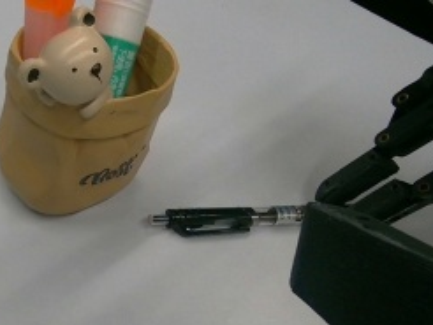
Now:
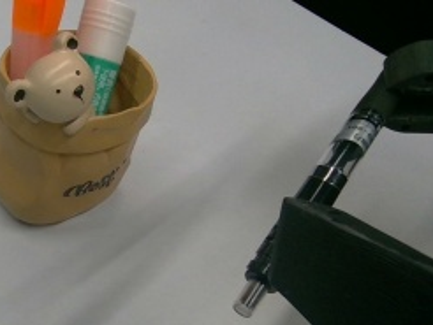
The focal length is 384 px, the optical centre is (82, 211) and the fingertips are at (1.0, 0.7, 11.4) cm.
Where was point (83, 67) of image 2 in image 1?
[101, 44]
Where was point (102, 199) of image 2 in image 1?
[121, 187]
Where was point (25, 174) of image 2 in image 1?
[39, 162]
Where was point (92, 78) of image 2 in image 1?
[110, 57]
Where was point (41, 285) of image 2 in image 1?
[56, 278]
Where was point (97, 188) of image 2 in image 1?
[115, 176]
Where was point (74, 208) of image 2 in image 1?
[91, 197]
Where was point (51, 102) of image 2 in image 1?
[67, 82]
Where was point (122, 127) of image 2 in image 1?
[141, 110]
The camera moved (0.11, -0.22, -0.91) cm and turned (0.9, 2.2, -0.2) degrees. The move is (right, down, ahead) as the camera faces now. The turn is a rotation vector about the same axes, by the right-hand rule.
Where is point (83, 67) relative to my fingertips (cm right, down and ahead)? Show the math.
In image 1: (101, 44)
Lens distortion: small
Corrected for the turn = (101, 44) rotated by (-0.9, -2.2, 0.2) degrees = (87, 51)
Disparity in y = 51 - 67 = -16 px
Pixels from centre = 51 - 211 = -160 px
Depth = (focal length * move down - pixels from centre * move ahead) / disparity = (384 * (-0.22) - (-160) * (-0.91)) / (-16) = (-84.48 - 145.6) / (-16) = -230.08 / (-16) = 14.4 cm
Right of the camera = (x - centre x) * depth / focal length = (83 - 82) * 14.4 / 384 = 0.0 cm
Down from the camera = (y - centre y) * depth / focal length = (67 - 211) * 14.4 / 384 = -5.4 cm
Offset = (right, down, depth) - fingertips = (0.0, -5.4, 14.4) - (1.0, 0.7, 11.4) = (-1.0, -6.1, 3.0) cm
Between the fingers? no
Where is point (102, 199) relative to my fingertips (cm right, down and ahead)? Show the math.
In image 1: (121, 187)
Lens distortion: small
Corrected for the turn = (121, 187) rotated by (-0.9, -2.2, 0.2) degrees = (106, 193)
Disparity in y = 193 - 199 = -6 px, too small to triangulate
Estimated depth: about 22.6 cm
Right of the camera = (x - centre x) * depth / focal length = (102 - 82) * 22.6 / 384 = 1.2 cm
Down from the camera = (y - centre y) * depth / focal length = (199 - 211) * 22.6 / 384 = -0.7 cm
Offset = (right, down, depth) - fingertips = (1.2, -0.7, 22.6) - (1.0, 0.7, 11.4) = (0.2, -1.4, 11.2) cm
Between the fingers? no
